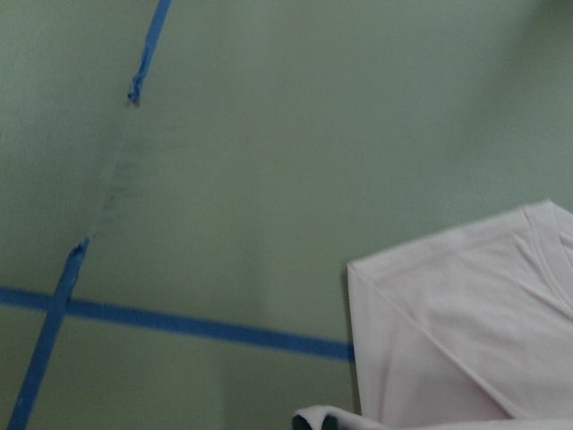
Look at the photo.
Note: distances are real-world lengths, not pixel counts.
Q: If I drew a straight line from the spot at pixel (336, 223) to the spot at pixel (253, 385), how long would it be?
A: 0.115 meters
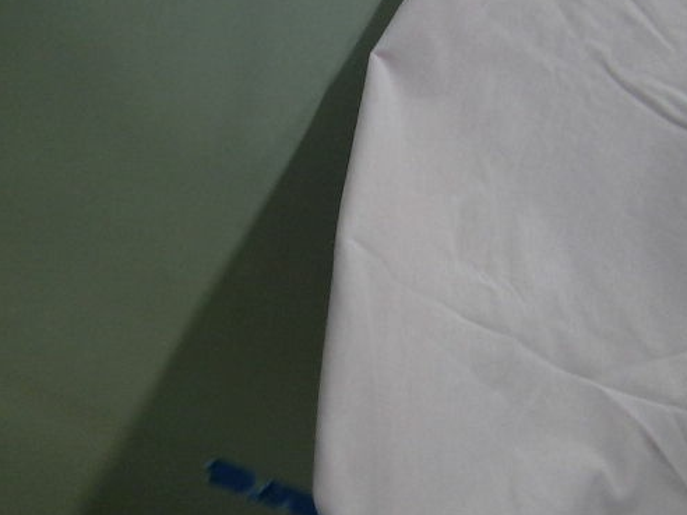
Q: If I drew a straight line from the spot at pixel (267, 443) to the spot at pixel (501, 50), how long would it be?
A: 0.182 meters
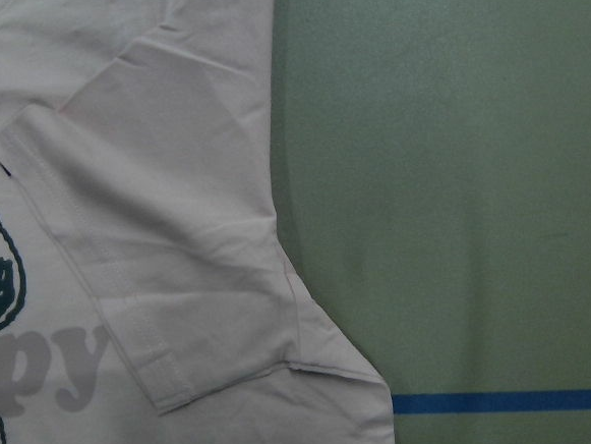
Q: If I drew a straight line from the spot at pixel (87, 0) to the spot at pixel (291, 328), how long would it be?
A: 0.211 meters
